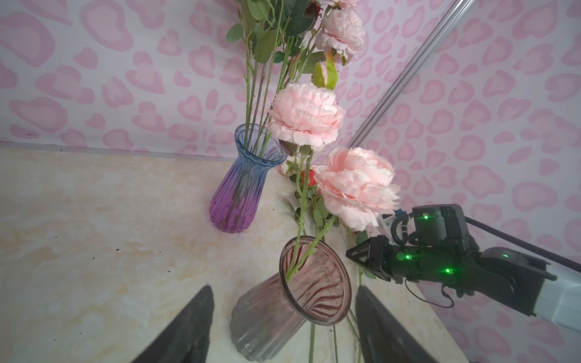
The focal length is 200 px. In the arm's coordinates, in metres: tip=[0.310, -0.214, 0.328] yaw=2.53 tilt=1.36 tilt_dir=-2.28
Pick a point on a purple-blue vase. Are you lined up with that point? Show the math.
Purple-blue vase: pixel (237, 197)
Spot straight below the gripper: below the image
Offset right in the image ~ 0.003 m
Offset up in the image ~ 0.262 m
Image right, in the arm's axes = (cos(yaw), sin(yaw)) = (cos(2.53), sin(2.53)) = (-0.819, 0.574)
Image up, in the arm's axes = (-sin(yaw), cos(yaw)) = (-0.574, -0.819)
Move = offset right * image right + offset up * image up = 0.003 * (-0.819, 0.574) + 0.262 * (-0.574, -0.819) = (-0.153, -0.213) m
Goal = tip + move = (0.310, -0.214) + (-0.153, -0.213) = (0.157, -0.427) m
Distance to move = sqrt((-0.153)**2 + (-0.213)**2) = 0.262 m
Lined up (within 0.02 m)? 0.262 >= 0.02, so no
